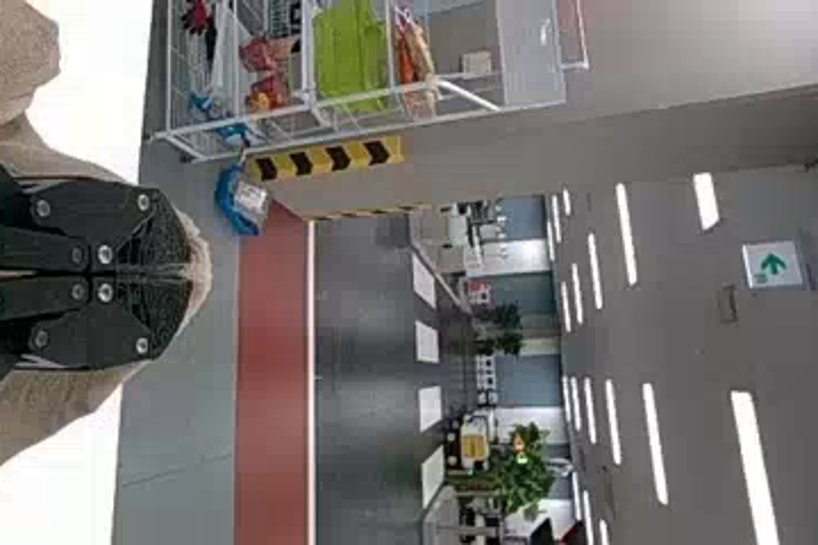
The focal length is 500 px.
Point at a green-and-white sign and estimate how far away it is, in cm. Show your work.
Pixel: (773, 266)
Endpoints: (771, 244), (775, 287)
Apparent size = sqrt((775 - 771)^2 + (287 - 244)^2) = 43 px
Actual size ≈ 22.2 cm
Depth = focal length * actual size / apparent size = 500 * 22.2 / 43 = 258.1 cm
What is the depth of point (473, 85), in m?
2.201
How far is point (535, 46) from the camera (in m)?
1.670
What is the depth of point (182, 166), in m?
1.993
